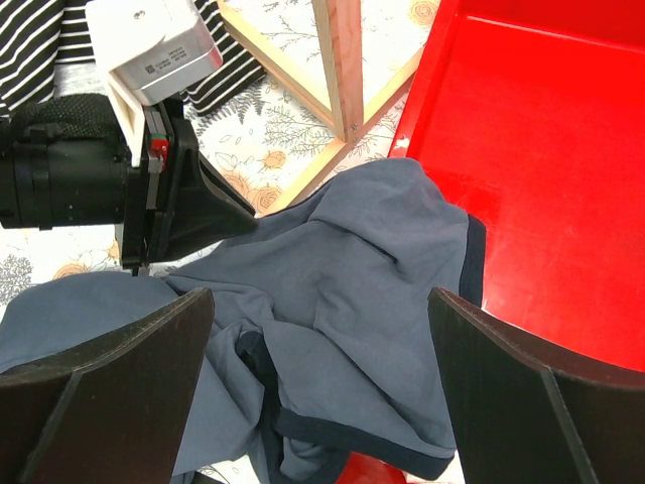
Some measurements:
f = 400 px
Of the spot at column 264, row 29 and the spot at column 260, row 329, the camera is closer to the spot at column 260, row 329.
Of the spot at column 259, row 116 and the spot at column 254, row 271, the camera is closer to the spot at column 254, row 271.
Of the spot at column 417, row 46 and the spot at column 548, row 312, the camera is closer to the spot at column 548, row 312.
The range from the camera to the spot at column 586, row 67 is 35.2 cm.
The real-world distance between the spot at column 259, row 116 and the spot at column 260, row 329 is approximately 20.8 cm.
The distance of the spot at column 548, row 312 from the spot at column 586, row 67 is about 22.4 cm.
